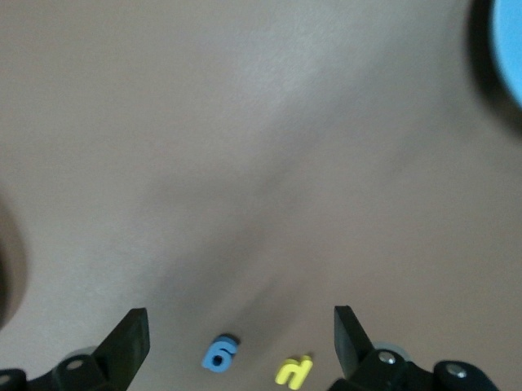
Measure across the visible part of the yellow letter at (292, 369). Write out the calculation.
Real size ≈ 2.6 cm
Edge pixels: (282, 363), (306, 377)
Size in the image = √((306 - 282)² + (377 - 363)²) = 28 px
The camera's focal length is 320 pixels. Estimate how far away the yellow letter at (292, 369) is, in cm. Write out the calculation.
Distance = focal length × real size / size in the image = 320 × 2.6 / 28 = 29.7 cm
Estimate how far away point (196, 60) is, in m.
0.250
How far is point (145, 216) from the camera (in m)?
0.270
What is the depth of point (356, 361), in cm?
11.4
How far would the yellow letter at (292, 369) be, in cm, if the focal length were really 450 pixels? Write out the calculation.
Distance = focal length × real size / size in the image = 450 × 2.6 / 28 = 41.8 cm
